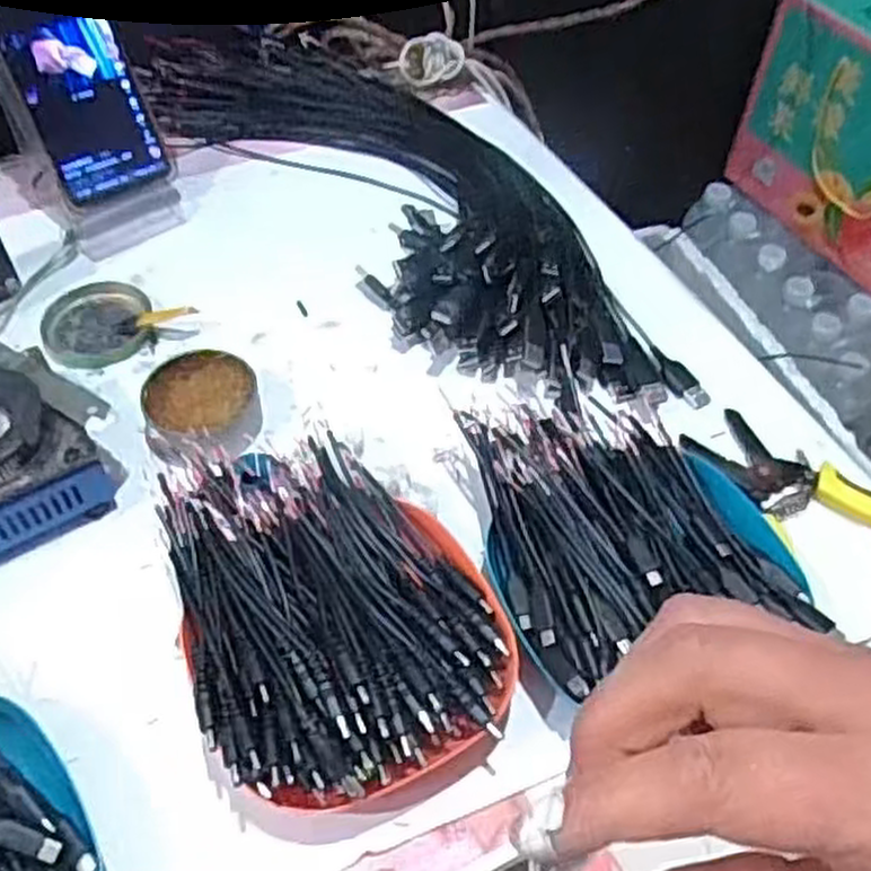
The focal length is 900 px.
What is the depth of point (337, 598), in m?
0.40
